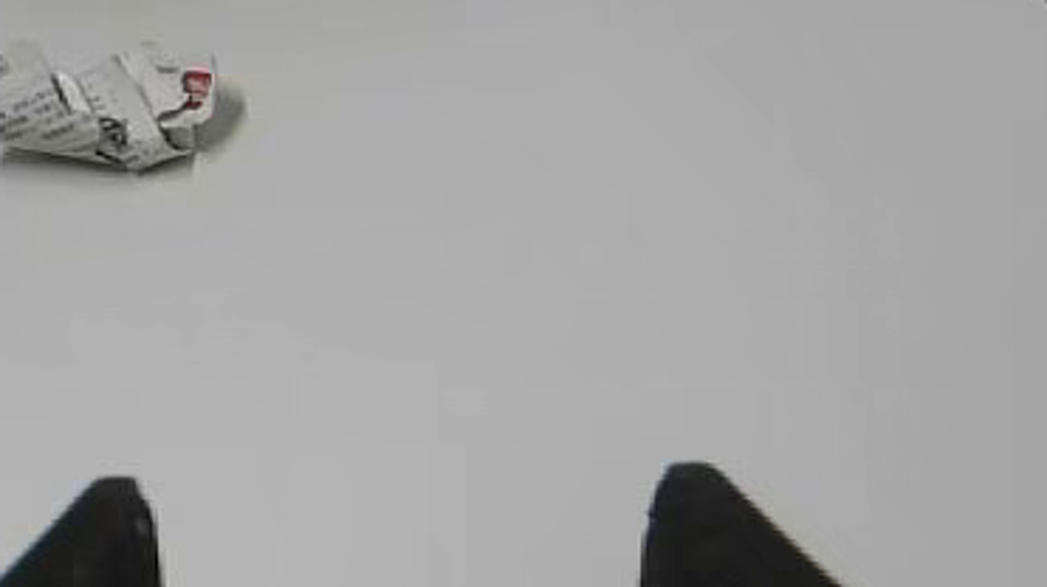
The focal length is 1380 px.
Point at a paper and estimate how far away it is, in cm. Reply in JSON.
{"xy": [94, 105], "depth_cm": 43.3}
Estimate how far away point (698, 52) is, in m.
0.454
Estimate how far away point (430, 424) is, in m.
0.378
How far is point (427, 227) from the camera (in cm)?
41.9
